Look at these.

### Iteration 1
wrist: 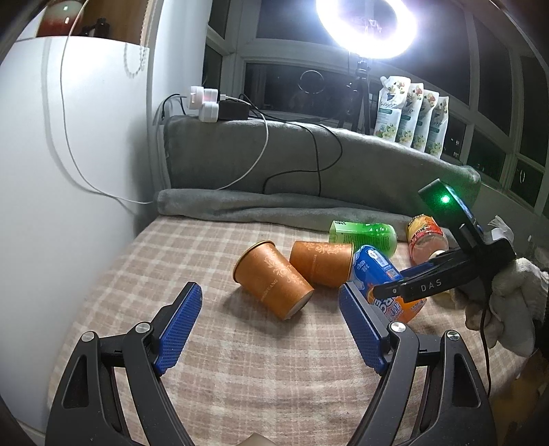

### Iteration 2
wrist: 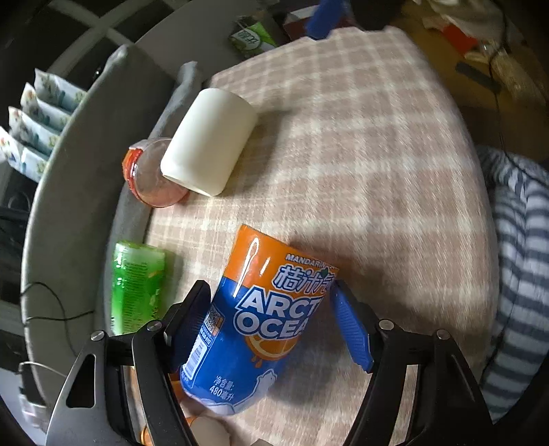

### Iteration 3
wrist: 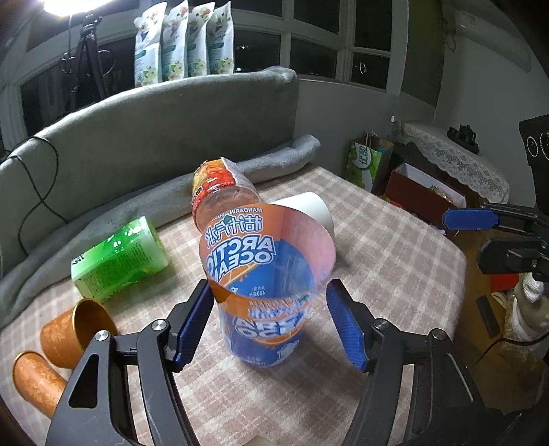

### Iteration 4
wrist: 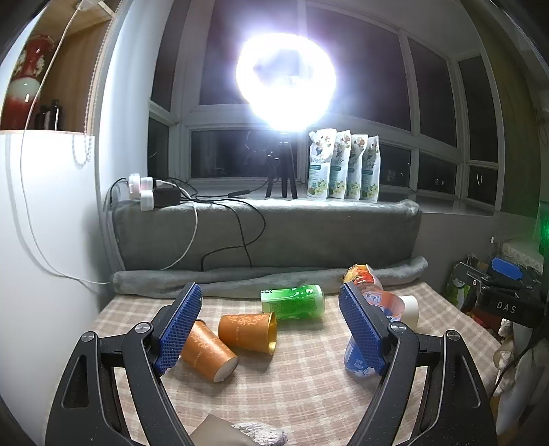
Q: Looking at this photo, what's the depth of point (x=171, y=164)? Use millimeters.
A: 1042 millimeters
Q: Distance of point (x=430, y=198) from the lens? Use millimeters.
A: 1367 millimeters
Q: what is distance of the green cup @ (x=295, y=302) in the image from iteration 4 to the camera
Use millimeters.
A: 364 millimeters
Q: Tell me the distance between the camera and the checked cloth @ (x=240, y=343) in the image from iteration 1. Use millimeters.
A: 208 millimeters
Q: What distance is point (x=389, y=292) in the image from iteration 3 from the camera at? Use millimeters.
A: 212 millimeters
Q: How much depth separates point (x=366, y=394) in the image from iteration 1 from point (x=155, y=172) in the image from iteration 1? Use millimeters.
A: 284 millimeters
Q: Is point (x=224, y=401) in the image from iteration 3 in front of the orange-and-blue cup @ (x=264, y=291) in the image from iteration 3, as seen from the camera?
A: no
